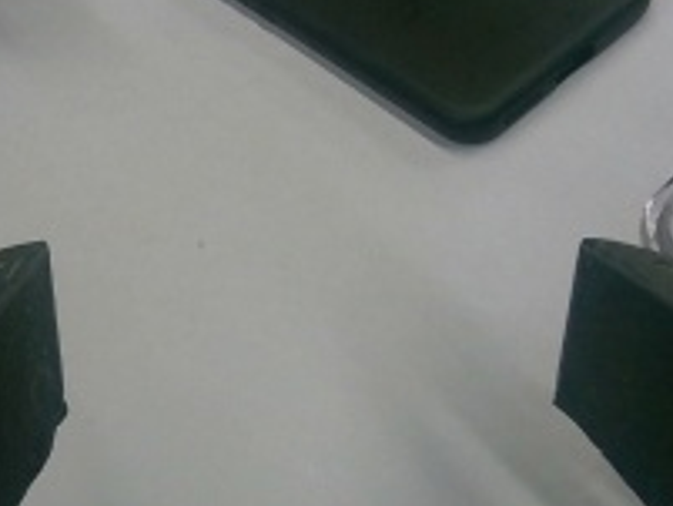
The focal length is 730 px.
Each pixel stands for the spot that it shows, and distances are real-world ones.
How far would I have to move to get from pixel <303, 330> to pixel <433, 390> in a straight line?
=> ~39 mm
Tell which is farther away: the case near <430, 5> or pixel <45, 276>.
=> the case near <430, 5>
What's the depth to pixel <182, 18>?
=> ~289 mm
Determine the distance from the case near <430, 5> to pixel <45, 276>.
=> ~181 mm
